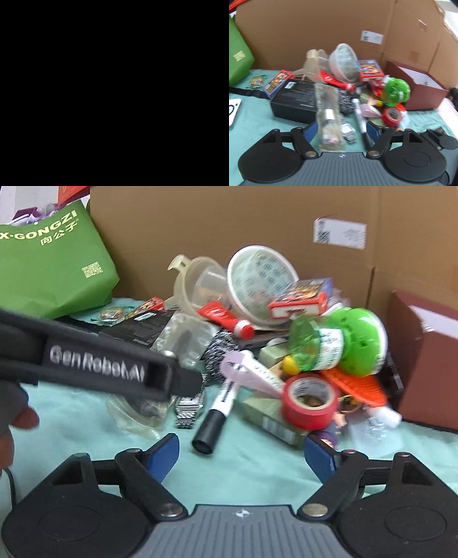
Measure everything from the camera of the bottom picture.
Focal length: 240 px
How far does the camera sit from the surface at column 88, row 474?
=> 0.069 meters
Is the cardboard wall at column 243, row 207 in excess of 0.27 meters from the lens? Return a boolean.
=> true
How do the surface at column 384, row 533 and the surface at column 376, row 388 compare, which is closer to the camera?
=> the surface at column 384, row 533
